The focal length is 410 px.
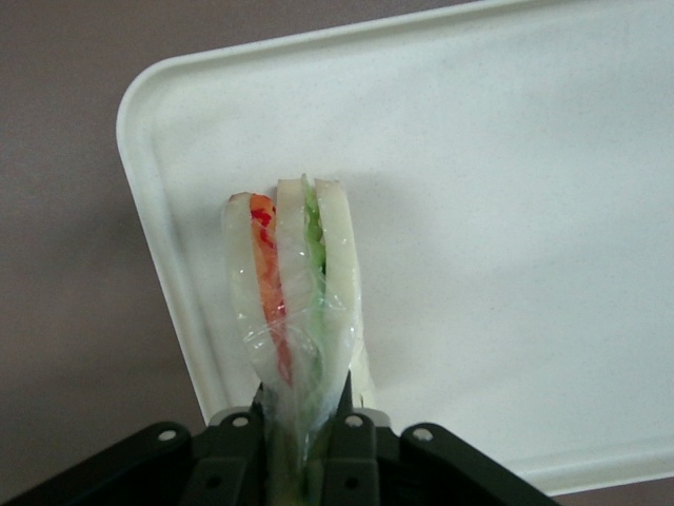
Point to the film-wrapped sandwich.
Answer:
(296, 290)

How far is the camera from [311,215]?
0.500ft

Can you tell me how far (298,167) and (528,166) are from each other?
11.0cm

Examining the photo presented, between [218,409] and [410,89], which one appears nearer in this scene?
[410,89]

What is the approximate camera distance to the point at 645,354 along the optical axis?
0.748ft

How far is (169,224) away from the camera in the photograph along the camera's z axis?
7.78 inches

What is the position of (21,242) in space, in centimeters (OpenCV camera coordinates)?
(-15.7, -0.8, 20.0)

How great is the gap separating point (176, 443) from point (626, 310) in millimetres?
229

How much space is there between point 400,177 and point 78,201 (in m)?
0.155

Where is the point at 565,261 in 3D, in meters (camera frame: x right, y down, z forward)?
(0.117, 0.002, 0.211)

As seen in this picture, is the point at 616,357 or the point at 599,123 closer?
the point at 599,123

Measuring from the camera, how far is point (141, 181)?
0.189m

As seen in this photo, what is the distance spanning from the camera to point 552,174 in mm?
198

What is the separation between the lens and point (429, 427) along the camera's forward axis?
4.35 inches

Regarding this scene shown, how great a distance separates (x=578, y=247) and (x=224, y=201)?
18.0 cm

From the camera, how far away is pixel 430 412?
23.4 centimetres

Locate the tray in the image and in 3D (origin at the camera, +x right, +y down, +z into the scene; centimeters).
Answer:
(504, 158), at (7.9, -4.8, 19.5)

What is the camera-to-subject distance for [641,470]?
0.248m
